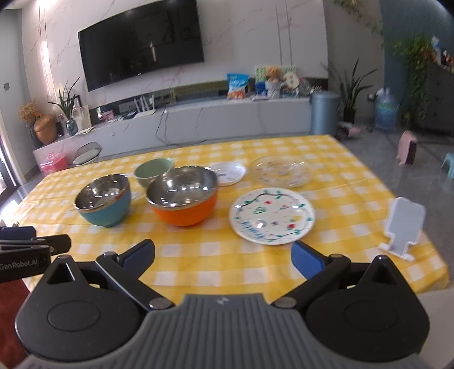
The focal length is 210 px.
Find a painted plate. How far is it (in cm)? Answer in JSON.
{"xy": [271, 216], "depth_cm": 35.8}
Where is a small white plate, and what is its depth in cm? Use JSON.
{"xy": [228, 173], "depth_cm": 49.7}
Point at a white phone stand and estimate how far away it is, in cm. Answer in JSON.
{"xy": [403, 228], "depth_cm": 24.5}
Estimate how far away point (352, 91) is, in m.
1.546
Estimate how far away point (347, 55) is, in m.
1.545
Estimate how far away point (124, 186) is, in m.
0.399
